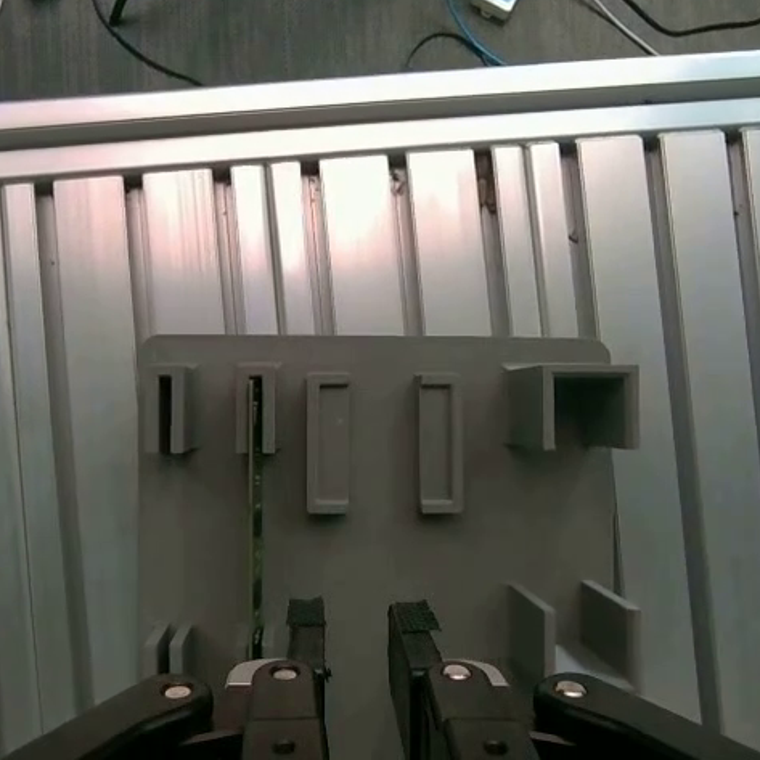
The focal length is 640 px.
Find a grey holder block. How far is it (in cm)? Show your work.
Position in the image: (330, 442)
Edges: (327, 373), (327, 514)
Size in pixels = 514 - 373 = 141 px
Physical size ≈ 5.8 cm
Depth = focal length × physical size / size in pixels = 640 × 5.8 / 141 = 26.3 cm
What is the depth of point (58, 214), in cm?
28.2
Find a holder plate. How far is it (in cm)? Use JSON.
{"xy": [481, 535], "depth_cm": 27.6}
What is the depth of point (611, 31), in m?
1.16
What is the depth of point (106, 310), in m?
0.28
